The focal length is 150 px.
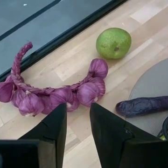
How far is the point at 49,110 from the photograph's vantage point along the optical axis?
0.302 m

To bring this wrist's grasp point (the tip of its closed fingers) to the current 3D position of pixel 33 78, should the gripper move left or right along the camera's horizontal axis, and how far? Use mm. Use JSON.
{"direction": "left", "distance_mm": 132}

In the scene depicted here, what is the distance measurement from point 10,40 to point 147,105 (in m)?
1.789

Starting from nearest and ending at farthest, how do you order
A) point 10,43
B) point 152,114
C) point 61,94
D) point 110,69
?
point 61,94 → point 152,114 → point 110,69 → point 10,43

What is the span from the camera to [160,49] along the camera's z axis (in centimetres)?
42.1

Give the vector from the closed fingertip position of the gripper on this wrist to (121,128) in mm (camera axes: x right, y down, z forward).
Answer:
(22, 0, -39)

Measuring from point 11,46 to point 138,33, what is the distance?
1.583 meters

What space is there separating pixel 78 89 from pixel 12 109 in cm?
18.6

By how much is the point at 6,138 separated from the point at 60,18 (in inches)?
68.68

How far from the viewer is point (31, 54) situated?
410mm

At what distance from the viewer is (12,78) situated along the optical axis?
13.00 inches

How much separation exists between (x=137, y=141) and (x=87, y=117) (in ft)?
0.960

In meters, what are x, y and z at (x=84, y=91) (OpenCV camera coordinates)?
(-0.001, 0.014, 0.287)

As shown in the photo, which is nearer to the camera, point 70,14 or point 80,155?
point 80,155

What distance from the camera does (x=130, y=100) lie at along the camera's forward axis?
329mm

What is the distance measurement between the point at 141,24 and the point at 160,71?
16.0cm

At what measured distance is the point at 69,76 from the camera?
1.298ft

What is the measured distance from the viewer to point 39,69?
41.0cm

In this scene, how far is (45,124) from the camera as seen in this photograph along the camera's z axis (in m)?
0.070

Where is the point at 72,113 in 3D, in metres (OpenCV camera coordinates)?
(-0.028, 0.068, 0.352)

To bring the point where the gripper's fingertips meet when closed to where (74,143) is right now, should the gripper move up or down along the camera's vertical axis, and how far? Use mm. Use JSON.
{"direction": "down", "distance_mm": 107}

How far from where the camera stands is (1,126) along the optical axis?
341 mm

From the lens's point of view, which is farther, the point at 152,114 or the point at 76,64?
the point at 76,64

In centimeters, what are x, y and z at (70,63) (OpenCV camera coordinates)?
(-3.9, -5.6, 41.4)

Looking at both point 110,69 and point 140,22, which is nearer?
point 110,69

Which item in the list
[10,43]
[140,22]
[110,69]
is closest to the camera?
[110,69]

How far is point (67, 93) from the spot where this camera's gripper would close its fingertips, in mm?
176
